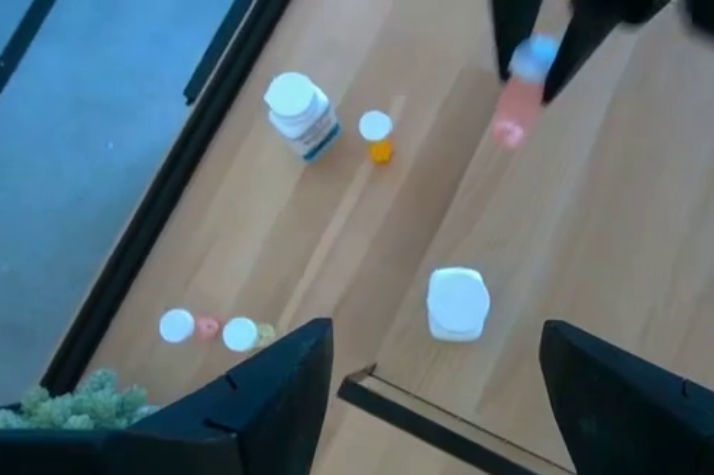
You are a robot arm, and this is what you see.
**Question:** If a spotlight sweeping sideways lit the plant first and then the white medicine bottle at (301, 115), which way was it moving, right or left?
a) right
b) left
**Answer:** a

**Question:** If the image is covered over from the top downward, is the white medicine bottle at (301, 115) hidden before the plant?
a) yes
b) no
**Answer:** a

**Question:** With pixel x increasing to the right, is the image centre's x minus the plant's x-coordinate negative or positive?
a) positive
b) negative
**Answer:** a

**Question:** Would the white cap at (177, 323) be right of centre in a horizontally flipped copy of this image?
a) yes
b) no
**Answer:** a

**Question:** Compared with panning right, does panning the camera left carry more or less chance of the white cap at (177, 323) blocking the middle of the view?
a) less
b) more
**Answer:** b

